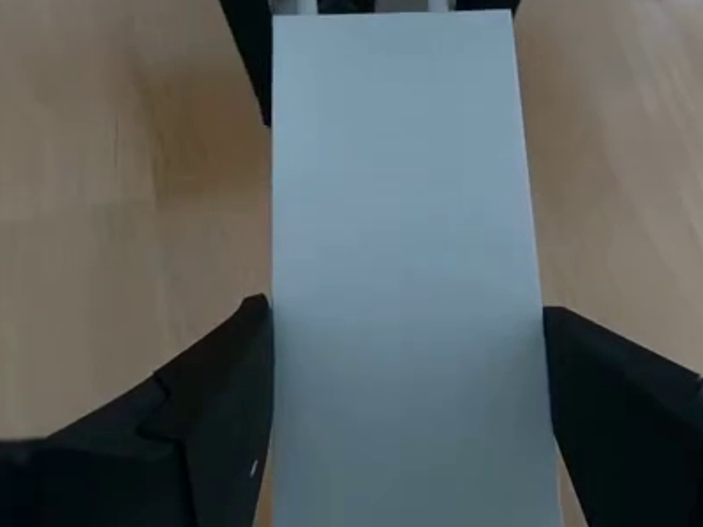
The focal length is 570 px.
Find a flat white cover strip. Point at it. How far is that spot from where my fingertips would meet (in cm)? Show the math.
Where the fingertips would meet: pixel (402, 330), depth ≈ 10.9 cm
Flat white cover strip: pixel (395, 231), depth ≈ 11.2 cm
Forward = object depth − fingertip depth = 11.2 − 10.9 = 0.3 cm
Right of the fingertips ≈ -0.1 cm
Down from the fingertips ≈ -1.9 cm
Total distance = √(forward² + right² + down²) = √(0.3² + (-0.1)² + (-1.9)²) = 1.9 cm
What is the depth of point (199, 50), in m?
0.184
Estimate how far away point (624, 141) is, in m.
0.181
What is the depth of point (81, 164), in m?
0.168
